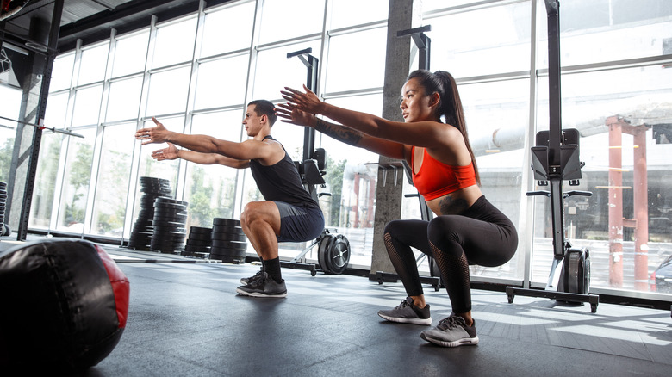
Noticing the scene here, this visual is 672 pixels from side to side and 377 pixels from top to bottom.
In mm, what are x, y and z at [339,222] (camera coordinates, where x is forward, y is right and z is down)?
(6430, 57, 503)

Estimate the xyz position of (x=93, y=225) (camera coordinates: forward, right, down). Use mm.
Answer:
(9383, -5231, 790)

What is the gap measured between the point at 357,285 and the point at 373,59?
11.8 ft

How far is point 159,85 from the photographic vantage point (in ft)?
28.7

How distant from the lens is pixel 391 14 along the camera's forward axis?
19.0ft

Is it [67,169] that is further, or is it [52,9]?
[67,169]

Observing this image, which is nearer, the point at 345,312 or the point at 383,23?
the point at 345,312

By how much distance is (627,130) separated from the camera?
4.74m

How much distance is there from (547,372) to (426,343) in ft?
1.45

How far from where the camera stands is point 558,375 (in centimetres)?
132

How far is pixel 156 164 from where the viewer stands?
28.0 feet

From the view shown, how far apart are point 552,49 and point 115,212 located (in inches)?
334

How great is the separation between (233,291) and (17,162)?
6.91 meters

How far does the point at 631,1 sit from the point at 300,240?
486 cm

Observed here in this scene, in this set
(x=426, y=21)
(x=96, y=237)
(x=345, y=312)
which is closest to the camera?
(x=345, y=312)

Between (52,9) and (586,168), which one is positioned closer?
(586,168)

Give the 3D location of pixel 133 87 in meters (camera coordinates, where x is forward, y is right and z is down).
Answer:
(9.18, -4.26, -2.14)

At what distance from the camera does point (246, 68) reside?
7.62m

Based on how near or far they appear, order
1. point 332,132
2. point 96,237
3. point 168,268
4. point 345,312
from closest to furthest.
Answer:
point 332,132 → point 345,312 → point 168,268 → point 96,237

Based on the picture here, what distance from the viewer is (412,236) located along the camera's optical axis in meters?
2.05

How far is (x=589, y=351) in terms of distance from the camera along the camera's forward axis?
1.75 metres

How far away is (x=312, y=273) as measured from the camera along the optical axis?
5.08 metres

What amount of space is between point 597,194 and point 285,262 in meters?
3.70
